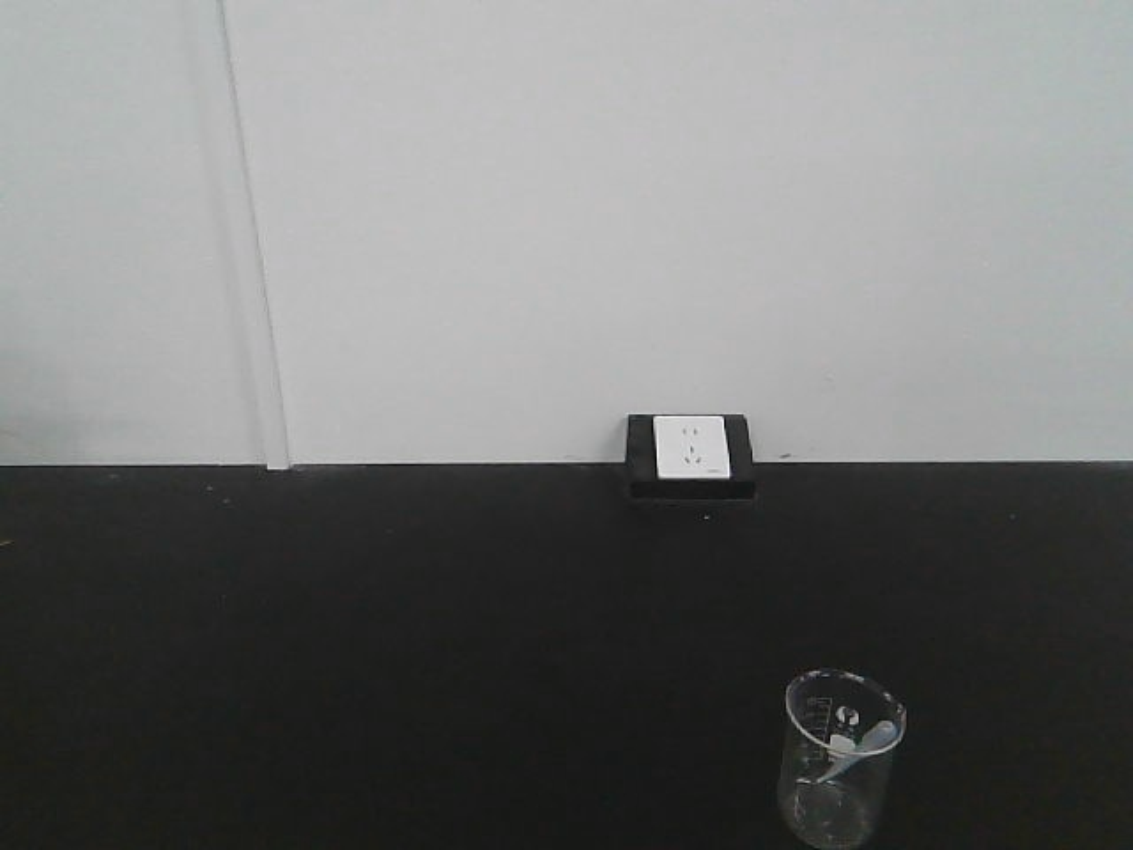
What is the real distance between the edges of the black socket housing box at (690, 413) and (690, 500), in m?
0.11
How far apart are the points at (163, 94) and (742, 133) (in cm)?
61.8
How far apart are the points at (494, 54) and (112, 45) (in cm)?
39.4
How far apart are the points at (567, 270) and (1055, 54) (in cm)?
55.3
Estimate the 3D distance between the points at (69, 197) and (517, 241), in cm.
49.3
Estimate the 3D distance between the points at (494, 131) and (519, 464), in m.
0.40
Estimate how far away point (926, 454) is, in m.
1.12
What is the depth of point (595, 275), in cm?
100.6
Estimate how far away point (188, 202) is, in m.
0.97
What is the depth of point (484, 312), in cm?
102.5
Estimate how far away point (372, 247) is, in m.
0.99
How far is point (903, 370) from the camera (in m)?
1.07
